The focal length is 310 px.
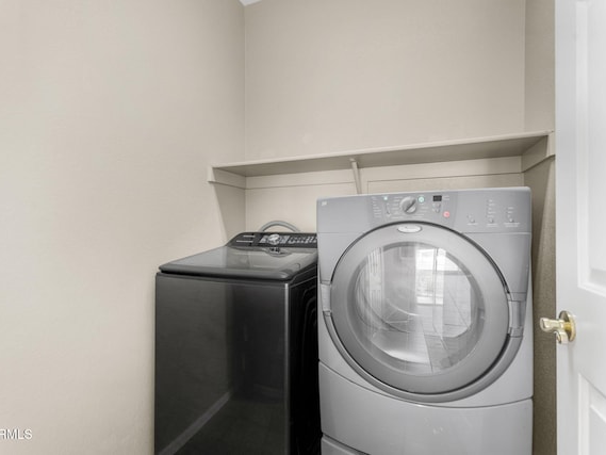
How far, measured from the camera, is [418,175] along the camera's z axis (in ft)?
5.71

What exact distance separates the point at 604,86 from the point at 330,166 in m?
1.27

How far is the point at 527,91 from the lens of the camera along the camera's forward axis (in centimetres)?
152

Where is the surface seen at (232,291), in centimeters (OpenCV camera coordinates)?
(-27, 25, 118)

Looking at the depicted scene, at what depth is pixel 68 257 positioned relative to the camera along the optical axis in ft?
3.36

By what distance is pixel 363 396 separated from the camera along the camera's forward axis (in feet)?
3.90

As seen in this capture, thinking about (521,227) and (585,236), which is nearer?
(585,236)

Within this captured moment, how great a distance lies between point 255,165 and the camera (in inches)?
67.6

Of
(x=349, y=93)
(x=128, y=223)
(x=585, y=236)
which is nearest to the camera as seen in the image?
(x=585, y=236)

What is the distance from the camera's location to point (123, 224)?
121 cm

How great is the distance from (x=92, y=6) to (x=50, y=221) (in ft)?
2.63

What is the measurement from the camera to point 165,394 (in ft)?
4.22

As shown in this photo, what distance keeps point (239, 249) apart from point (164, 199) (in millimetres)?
485

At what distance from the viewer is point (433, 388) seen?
3.59ft

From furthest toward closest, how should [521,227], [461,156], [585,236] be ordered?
[461,156], [521,227], [585,236]

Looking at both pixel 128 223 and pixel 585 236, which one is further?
pixel 128 223

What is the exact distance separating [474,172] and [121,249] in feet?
5.66

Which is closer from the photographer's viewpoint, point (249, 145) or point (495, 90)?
point (495, 90)

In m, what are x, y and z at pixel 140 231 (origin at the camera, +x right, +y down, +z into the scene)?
(-0.69, 0.02, 1.28)

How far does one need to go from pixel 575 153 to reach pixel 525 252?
17.6 inches

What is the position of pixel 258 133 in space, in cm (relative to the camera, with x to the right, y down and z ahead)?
(-31, -64, 209)

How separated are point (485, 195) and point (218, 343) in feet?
3.68

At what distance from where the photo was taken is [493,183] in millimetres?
1608
